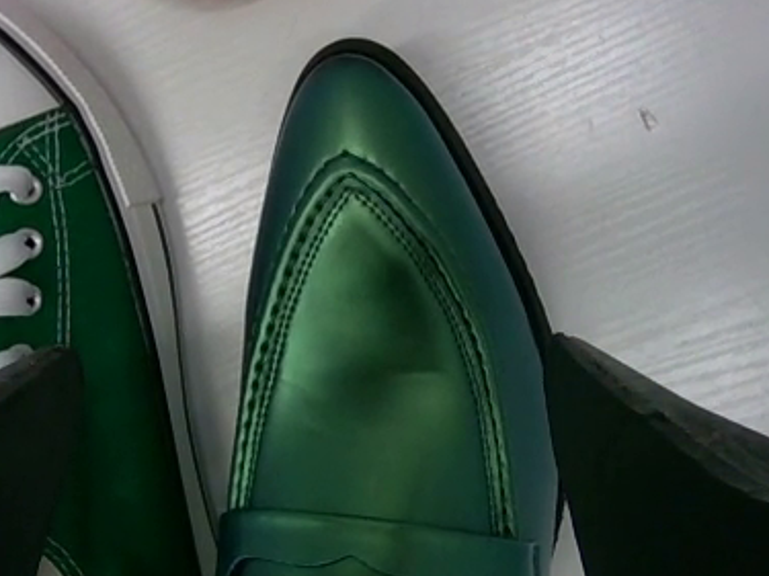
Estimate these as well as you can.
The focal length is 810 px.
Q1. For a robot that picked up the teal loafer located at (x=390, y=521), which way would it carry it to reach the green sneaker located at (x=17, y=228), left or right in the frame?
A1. left

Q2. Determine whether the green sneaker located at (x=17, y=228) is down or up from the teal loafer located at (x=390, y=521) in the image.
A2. up

